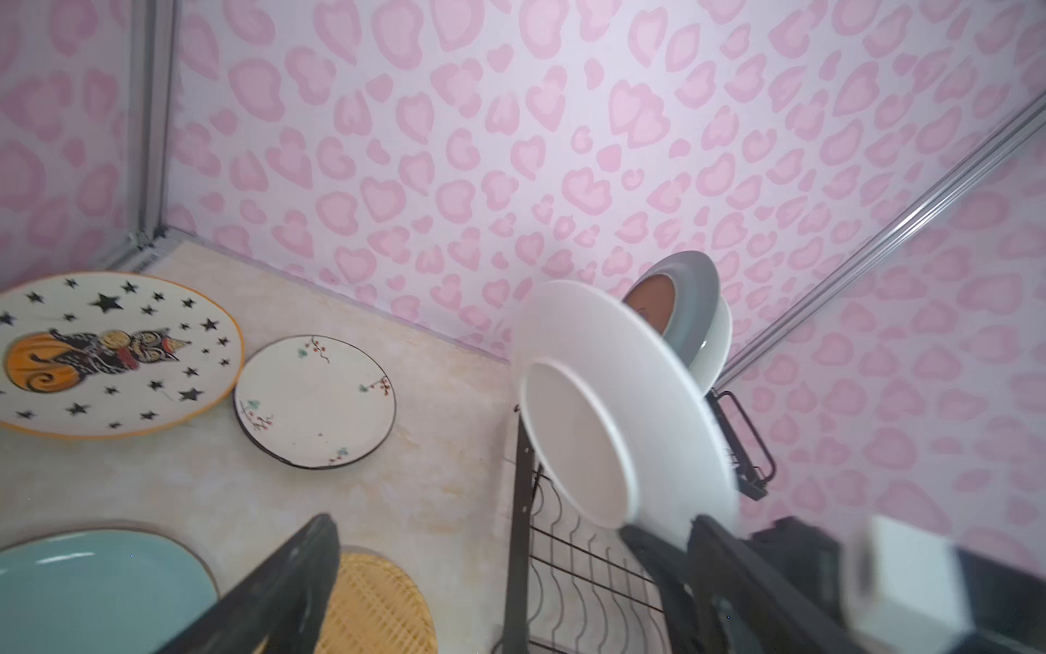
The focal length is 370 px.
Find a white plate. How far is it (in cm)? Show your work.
Location: (314, 398)
Endpoints: (291, 465), (340, 341)
Span in the image = √((340 - 291)² + (465 - 341)²) = 133 px
Physical span ≈ 18.8 cm
Depth = focal length · physical span / span in the image = 370 · 18.8 / 133 = 52.3 cm
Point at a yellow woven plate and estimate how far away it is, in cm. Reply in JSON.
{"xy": [379, 618], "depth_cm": 37.2}
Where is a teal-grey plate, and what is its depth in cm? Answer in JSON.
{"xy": [99, 591], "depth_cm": 28.4}
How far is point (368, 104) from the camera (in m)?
0.531
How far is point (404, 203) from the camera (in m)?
0.618
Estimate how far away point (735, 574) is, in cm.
7.5
